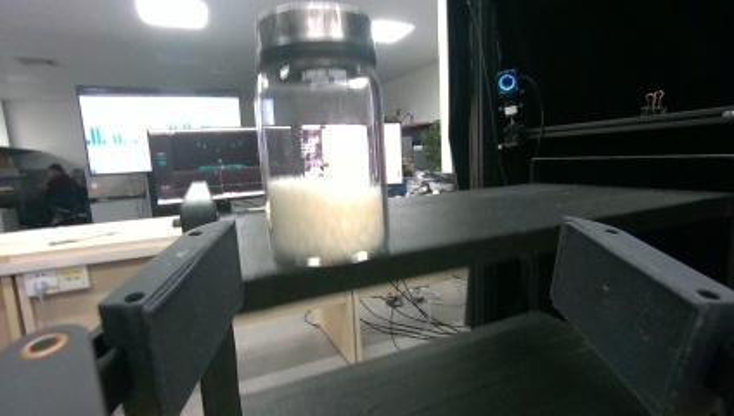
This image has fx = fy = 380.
If I'm looking through this camera, how far away is pixel (508, 295)? (Unit: mm) Just the number.
1567
For this image, is the camera closer to pixel (653, 47) or not, when compared with pixel (573, 283)?
No.
What's the camera-distance offset of pixel (435, 45) beyond pixel (82, 309)? (Unit: mm) Just the number.
3206
How far from the camera would you say pixel (696, 326) is? (Unit: mm) Just the number.
65
In this picture, how far from the camera is pixel (502, 155)? (Unit: mm) Just the number.
1292
Estimate the distance that separates pixel (573, 283) and pixel (696, 326). (Unit: mm) Just the number.
33
